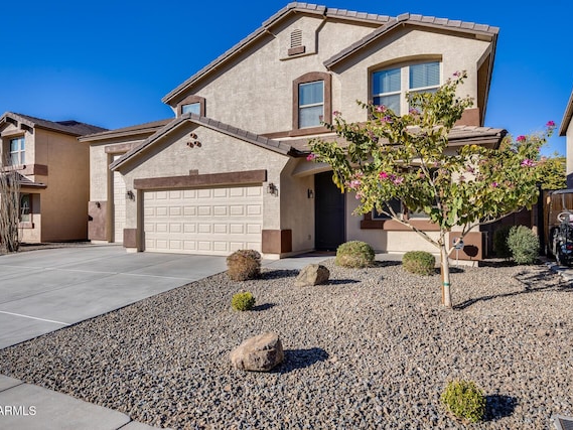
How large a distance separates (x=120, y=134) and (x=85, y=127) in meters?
6.78

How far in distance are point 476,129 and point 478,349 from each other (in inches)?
313

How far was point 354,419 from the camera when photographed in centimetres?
323

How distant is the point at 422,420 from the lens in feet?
10.5

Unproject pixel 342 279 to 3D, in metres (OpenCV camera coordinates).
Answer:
(1.26, 1.44, 8.09)

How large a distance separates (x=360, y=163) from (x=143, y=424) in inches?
197

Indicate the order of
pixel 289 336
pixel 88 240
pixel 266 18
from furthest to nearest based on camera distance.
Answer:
pixel 88 240 → pixel 266 18 → pixel 289 336

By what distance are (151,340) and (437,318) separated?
421cm

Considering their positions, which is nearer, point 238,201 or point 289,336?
point 289,336

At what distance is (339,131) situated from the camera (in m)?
6.51

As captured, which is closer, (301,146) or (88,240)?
(301,146)

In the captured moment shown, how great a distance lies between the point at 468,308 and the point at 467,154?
2.54 metres

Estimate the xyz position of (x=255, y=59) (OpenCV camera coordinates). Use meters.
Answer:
(-1.30, -6.48, 15.14)

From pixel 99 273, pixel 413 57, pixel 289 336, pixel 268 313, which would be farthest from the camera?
pixel 413 57

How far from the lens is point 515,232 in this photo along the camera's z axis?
10046 mm

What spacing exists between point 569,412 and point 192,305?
5.58m

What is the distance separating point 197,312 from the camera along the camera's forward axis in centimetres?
641

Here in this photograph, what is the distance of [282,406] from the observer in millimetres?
3471

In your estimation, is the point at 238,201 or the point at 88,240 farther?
the point at 88,240

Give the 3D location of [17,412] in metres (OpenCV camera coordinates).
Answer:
(-2.58, 1.89, 3.49)

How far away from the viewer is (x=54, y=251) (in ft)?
50.4

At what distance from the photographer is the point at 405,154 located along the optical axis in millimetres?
6173

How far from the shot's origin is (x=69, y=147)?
69.1 feet
